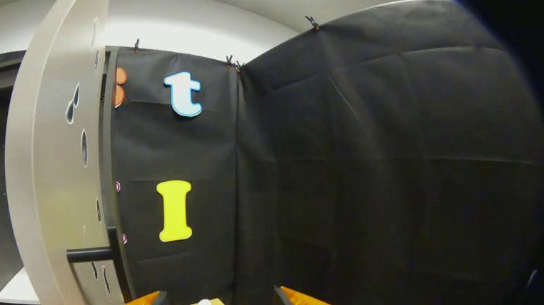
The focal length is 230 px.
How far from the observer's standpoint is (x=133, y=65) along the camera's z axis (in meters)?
0.911

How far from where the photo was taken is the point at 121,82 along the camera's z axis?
863mm

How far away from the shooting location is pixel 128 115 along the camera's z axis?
0.873 m

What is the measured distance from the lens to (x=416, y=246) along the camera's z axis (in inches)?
23.56
